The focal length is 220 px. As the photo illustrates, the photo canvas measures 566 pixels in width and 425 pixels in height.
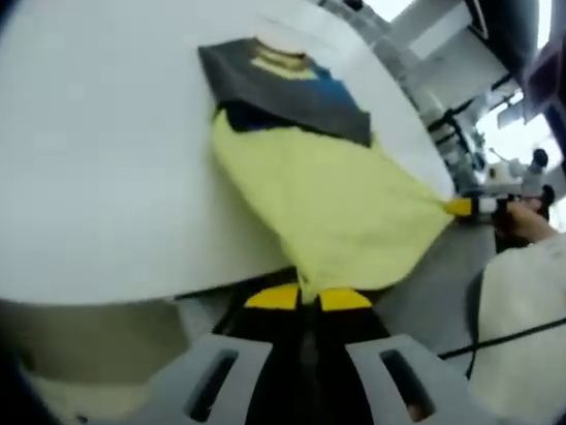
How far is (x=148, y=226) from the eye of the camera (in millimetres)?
156

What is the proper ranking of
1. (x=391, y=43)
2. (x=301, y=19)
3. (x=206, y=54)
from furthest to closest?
(x=391, y=43) > (x=301, y=19) > (x=206, y=54)

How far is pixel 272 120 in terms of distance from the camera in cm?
24.8

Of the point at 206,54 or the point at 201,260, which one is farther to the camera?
the point at 206,54

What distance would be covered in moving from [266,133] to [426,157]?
58.6 cm

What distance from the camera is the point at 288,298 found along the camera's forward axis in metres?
0.10

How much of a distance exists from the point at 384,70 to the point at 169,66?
3.124 ft

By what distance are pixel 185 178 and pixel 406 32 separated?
15.152 ft

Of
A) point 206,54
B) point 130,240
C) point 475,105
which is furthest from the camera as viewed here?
point 475,105

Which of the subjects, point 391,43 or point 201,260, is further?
point 391,43

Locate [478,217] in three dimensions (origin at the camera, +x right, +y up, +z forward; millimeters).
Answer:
(336, -19, 268)

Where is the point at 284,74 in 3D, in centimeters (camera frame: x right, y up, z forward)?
(-0.2, 23.3, 32.2)

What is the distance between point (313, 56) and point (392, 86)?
0.51 m

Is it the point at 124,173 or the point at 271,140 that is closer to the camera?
the point at 124,173

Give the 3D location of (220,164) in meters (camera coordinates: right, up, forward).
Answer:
(-0.063, 0.046, 0.211)

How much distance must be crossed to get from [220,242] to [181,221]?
0.126ft

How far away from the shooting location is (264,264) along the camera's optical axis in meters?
0.20

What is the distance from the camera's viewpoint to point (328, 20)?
719mm

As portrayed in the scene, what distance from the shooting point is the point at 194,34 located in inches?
10.00

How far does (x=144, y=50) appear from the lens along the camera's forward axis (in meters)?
0.20

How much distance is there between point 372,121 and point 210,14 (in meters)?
0.44

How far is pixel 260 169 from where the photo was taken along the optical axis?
0.650 ft

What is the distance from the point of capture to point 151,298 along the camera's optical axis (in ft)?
0.46
